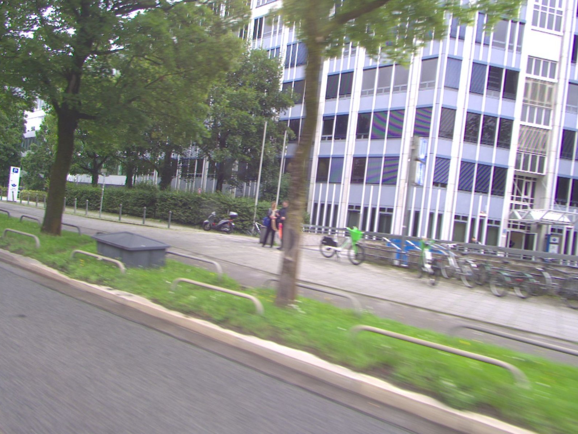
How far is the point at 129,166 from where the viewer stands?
106ft

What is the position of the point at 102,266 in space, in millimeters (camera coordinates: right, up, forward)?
(-3659, -936, 6950)

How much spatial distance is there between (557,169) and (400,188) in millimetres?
10796

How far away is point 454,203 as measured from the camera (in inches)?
919

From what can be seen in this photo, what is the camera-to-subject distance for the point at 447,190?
23.2 meters

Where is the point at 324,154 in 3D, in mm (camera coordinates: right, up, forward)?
(2711, 4593, 27741)

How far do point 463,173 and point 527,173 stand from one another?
5921 mm

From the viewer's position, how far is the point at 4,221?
1329 cm

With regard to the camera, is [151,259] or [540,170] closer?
[151,259]

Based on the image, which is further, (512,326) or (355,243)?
(355,243)

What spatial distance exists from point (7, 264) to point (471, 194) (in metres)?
24.2

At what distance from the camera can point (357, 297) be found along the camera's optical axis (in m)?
7.18

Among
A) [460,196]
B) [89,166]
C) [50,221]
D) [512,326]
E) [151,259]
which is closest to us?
[512,326]

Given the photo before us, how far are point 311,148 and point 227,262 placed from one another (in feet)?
16.2

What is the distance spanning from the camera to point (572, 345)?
5585 mm

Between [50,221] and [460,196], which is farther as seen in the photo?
[460,196]

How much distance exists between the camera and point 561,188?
24615 mm

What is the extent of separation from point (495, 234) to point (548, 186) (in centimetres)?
498

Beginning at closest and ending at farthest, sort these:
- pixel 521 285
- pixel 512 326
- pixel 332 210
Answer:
1. pixel 512 326
2. pixel 521 285
3. pixel 332 210

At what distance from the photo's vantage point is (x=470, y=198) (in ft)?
77.2

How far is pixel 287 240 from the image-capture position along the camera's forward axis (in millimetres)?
5535

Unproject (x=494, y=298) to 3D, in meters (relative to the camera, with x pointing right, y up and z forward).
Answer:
(4.83, -1.85, 8.37)

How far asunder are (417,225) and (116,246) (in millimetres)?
22538
